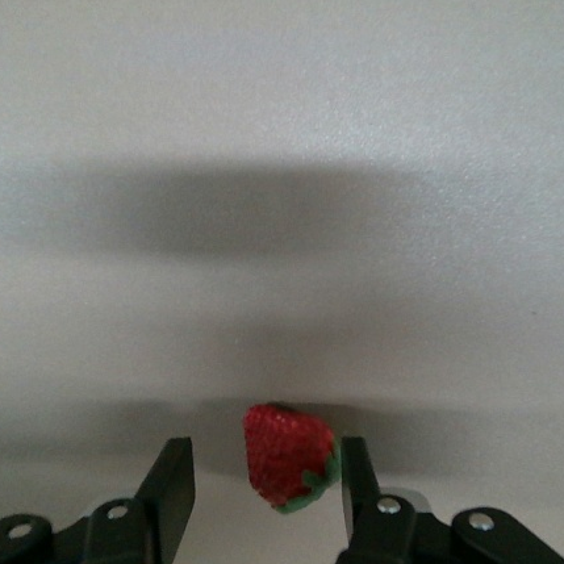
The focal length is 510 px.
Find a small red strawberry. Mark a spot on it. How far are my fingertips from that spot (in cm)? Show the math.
Where the fingertips would meet: pixel (266, 468), depth ≈ 16.4 cm
Small red strawberry: pixel (292, 448), depth ≈ 16.2 cm
Forward = object depth − fingertip depth = 16.2 − 16.4 = -0.2 cm
Right of the fingertips ≈ 0.8 cm
Down from the fingertips ≈ -0.7 cm
Straight-line distance = √(forward² + right² + down²) = √((-0.2)² + 0.8² + (-0.7)²) = 1.1 cm
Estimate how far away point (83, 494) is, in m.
0.193
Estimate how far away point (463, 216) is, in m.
0.164
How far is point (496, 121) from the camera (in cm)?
15.9
